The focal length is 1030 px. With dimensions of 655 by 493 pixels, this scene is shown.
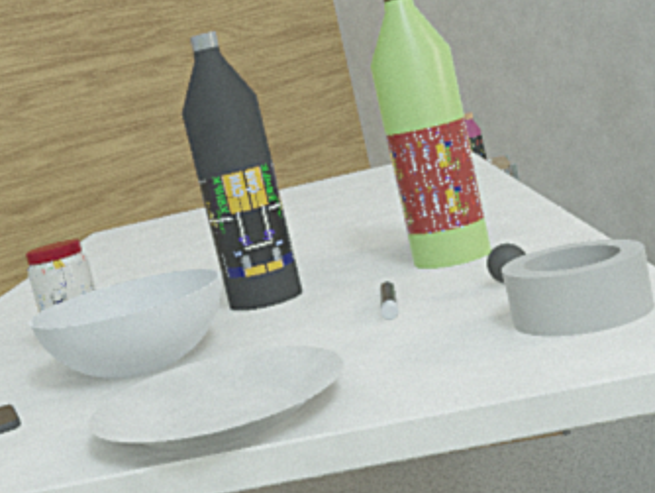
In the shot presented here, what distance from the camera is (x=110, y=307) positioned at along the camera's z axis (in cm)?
109.7

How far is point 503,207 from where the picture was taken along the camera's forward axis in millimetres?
1454

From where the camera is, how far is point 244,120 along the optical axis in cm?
112.6

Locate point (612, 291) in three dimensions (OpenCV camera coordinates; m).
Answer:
(0.214, 0.034, 0.806)

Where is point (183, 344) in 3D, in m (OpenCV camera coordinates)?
(-0.137, 0.094, 0.969)

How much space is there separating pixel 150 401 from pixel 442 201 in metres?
0.441

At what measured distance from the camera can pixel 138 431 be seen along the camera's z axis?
30.83 inches

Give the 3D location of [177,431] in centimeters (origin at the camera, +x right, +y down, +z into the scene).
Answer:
(-11.4, 14.1, 77.4)

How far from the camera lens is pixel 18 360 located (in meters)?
1.170

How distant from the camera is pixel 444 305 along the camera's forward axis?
99.1 cm

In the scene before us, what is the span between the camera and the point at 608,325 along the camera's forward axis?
80.9 cm

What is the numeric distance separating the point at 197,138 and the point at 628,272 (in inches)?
20.08

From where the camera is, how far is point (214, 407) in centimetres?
81.3

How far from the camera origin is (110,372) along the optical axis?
0.960m
